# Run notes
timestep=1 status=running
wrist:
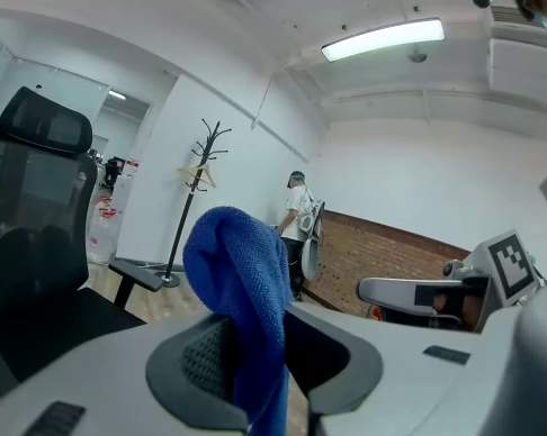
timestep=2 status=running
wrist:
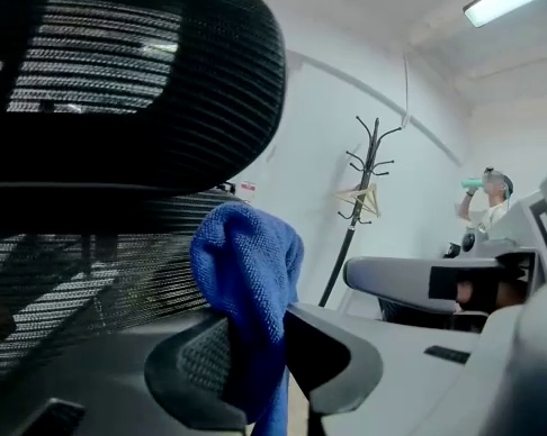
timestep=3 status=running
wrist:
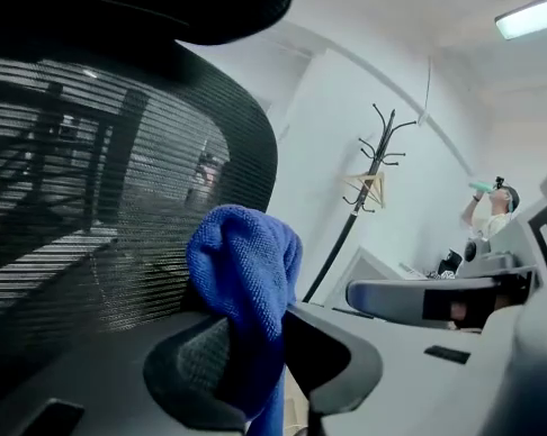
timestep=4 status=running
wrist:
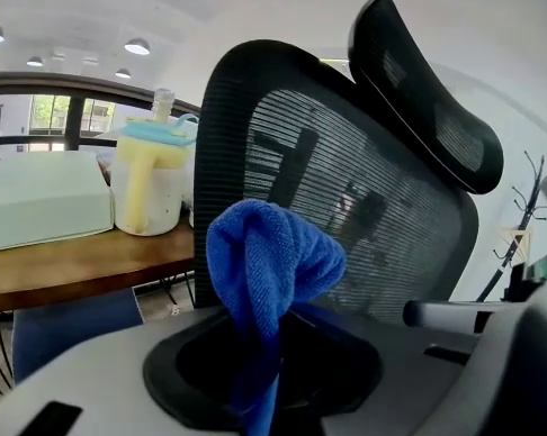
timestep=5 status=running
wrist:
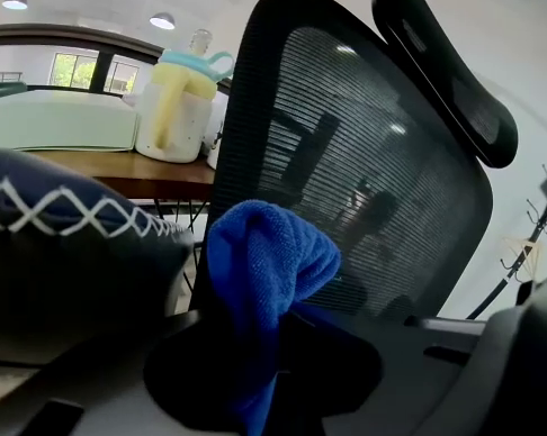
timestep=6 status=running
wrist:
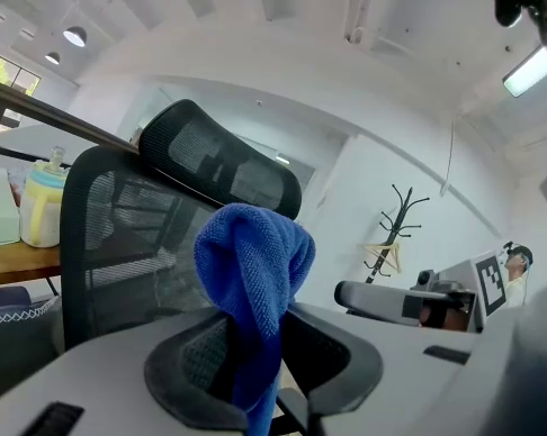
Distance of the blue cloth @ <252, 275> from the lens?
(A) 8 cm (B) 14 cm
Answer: A
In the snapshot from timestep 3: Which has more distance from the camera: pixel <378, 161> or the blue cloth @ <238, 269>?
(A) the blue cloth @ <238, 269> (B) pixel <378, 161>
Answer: B
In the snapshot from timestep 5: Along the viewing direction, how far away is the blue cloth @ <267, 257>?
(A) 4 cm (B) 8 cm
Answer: B
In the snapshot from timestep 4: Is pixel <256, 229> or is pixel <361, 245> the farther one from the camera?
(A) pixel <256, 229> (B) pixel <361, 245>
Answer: B
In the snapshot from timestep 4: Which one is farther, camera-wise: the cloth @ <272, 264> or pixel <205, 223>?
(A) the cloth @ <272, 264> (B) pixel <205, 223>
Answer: B
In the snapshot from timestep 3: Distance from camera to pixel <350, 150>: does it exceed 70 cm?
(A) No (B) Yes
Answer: B
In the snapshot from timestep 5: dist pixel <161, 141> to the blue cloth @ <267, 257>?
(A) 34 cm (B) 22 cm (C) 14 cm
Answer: B
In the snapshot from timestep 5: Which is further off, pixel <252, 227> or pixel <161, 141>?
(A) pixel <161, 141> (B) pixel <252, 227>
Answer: A
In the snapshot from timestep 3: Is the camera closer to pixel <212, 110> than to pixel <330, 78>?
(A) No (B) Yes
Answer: B
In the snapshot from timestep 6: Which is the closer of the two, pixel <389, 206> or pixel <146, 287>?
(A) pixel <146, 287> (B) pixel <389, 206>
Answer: A
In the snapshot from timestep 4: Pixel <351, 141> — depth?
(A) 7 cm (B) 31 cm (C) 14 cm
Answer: C
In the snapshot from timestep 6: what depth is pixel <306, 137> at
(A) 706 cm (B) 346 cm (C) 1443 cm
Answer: B
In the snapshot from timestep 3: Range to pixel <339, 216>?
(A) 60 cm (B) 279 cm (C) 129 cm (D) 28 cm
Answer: C
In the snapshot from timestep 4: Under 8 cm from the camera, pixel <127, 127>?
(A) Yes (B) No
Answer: B
